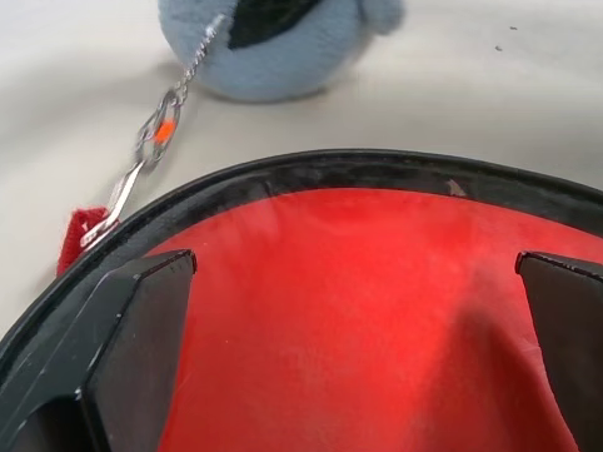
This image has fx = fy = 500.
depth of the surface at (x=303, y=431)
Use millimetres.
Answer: 98mm
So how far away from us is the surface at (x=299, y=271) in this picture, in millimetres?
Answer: 128mm
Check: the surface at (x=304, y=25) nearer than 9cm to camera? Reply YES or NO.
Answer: NO
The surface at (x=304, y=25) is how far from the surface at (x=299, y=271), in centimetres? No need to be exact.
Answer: 10cm
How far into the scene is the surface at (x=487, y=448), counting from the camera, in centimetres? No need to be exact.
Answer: 9cm
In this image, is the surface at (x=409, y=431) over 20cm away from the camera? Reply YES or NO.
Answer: NO
